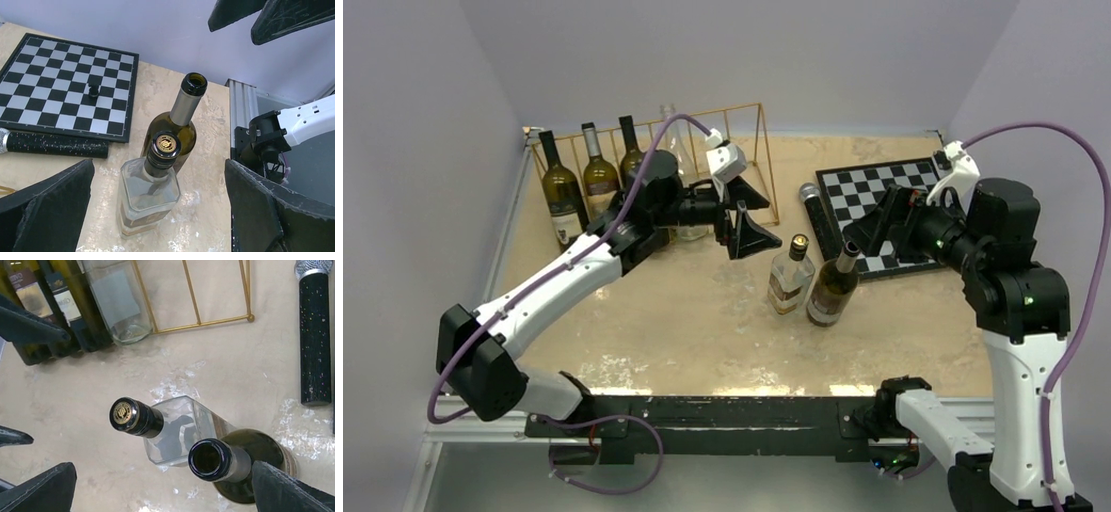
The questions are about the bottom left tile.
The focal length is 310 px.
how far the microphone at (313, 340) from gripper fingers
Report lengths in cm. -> 38.0
